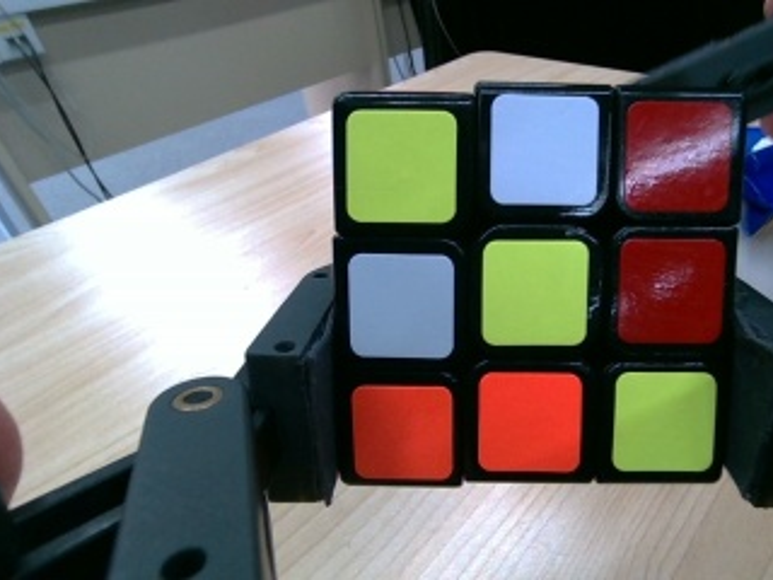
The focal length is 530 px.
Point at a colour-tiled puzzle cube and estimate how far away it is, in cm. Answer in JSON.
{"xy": [537, 199], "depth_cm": 7.8}
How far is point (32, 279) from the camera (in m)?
0.33
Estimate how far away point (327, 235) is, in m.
0.34
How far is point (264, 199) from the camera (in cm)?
39.4
